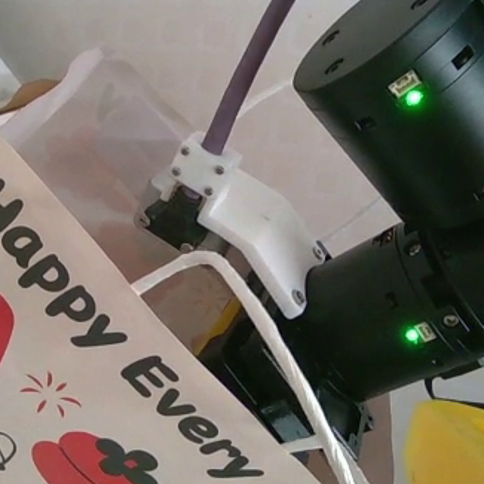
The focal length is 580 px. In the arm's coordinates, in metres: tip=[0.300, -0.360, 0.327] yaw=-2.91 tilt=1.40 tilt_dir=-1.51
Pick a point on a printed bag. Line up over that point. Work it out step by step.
Printed bag: pixel (83, 395)
Going straight down, the gripper lands: left of the image
Error right in the image ~ 0.036 m
Error up in the image ~ 0.065 m
Image right, in the arm's axes = (cos(yaw), sin(yaw)) = (cos(-2.91), sin(-2.91)) = (-0.973, -0.230)
Image up, in the arm's axes = (-sin(yaw), cos(yaw)) = (0.230, -0.973)
Move = error right * image right + error up * image up = 0.036 * (-0.973, -0.230) + 0.065 * (0.230, -0.973) = (-0.020, -0.072) m
New position = tip + move = (0.300, -0.360) + (-0.020, -0.072) = (0.280, -0.432) m
Distance to move = sqrt((-0.020)**2 + (-0.072)**2) = 0.075 m
Lined up already (within 0.02 m)? 0.075 >= 0.02, so no
